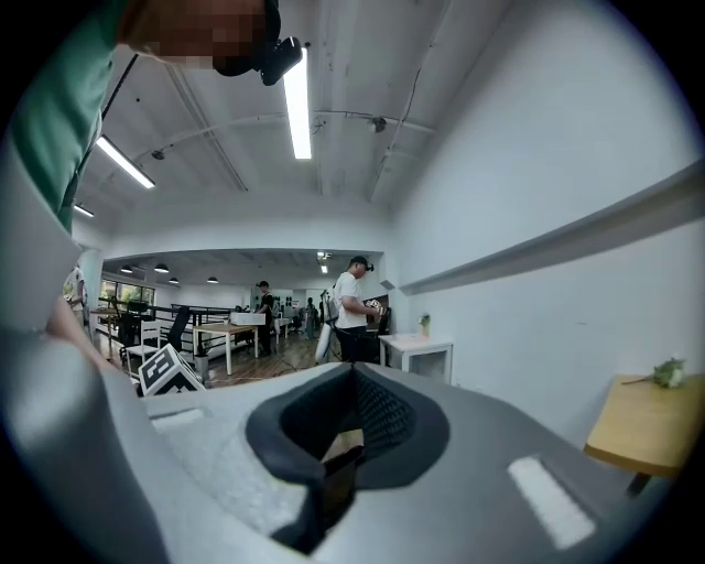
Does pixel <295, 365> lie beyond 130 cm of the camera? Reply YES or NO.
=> YES
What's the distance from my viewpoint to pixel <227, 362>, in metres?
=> 2.200 m
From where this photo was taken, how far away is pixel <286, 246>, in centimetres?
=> 279.6 cm
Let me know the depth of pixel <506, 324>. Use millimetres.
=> 973 mm
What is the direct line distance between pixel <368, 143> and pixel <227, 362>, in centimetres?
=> 408.7 cm
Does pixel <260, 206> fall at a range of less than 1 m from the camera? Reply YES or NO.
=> NO
